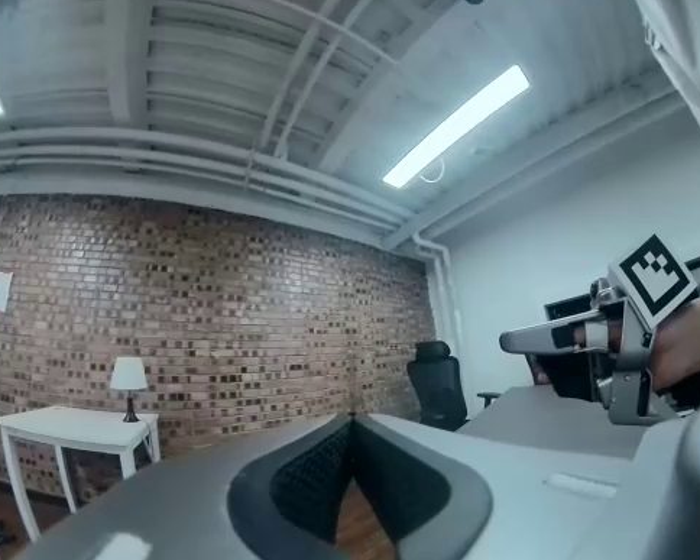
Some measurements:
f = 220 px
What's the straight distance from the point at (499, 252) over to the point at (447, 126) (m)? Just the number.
1.531

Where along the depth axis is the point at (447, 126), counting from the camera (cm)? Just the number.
119.0

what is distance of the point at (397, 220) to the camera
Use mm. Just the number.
2411

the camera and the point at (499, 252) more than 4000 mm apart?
No

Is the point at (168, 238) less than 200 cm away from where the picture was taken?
Yes

